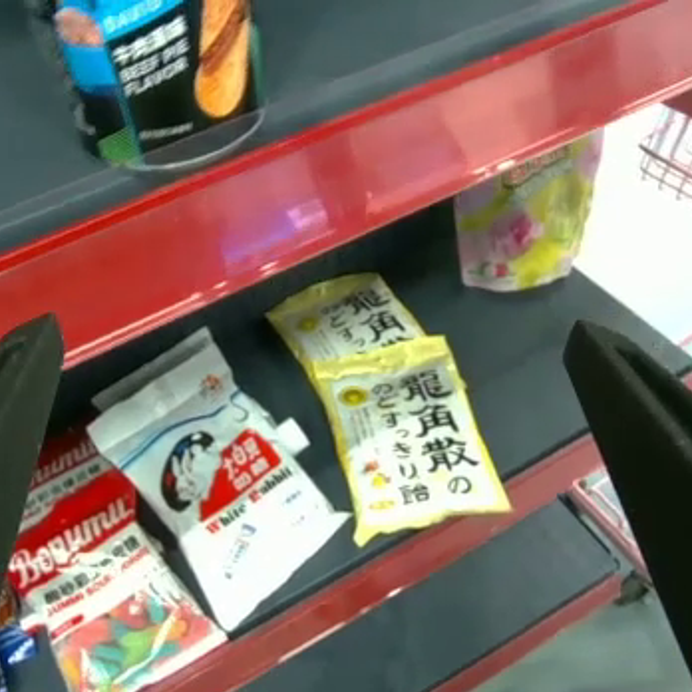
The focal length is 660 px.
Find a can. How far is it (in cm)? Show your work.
Position in the image: (162, 56)
Opposite edges: (68, 83), (261, 83)
Span in pixels = 261 - 68 = 193 px
Actual span ≈ 5.8 cm
Distance from the camera = focal length * actual span / span in pixels = 660 * 5.8 / 193 = 19.8 cm
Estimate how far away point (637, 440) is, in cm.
10.7
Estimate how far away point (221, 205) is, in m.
0.211
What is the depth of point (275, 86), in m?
0.228
